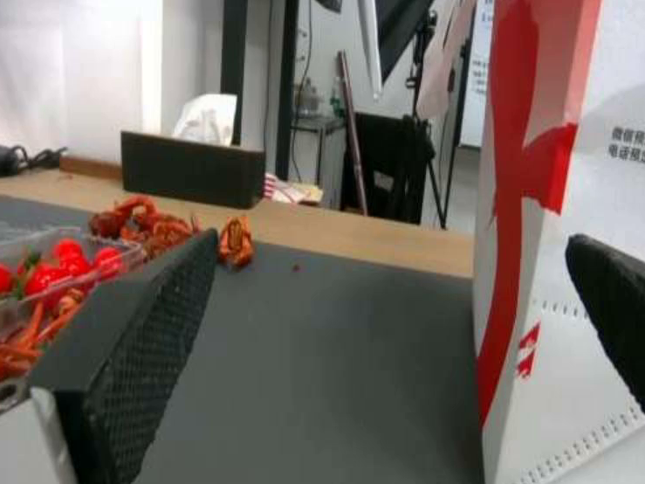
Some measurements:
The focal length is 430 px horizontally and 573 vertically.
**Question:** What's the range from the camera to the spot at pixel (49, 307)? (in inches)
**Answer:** 12.7 in

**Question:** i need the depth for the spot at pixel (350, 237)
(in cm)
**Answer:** 68.2 cm

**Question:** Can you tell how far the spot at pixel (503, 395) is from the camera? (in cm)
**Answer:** 22.1 cm

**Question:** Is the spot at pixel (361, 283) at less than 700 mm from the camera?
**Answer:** yes

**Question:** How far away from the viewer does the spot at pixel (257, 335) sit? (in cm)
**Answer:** 37.8 cm

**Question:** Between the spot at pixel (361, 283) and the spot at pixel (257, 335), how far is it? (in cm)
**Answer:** 17.1 cm

